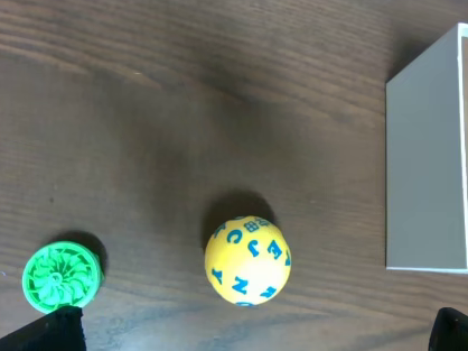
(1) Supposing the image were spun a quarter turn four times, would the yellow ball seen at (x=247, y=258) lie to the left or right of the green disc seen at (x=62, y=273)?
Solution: right
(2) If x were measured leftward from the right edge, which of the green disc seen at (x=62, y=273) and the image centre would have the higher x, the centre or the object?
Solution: the object
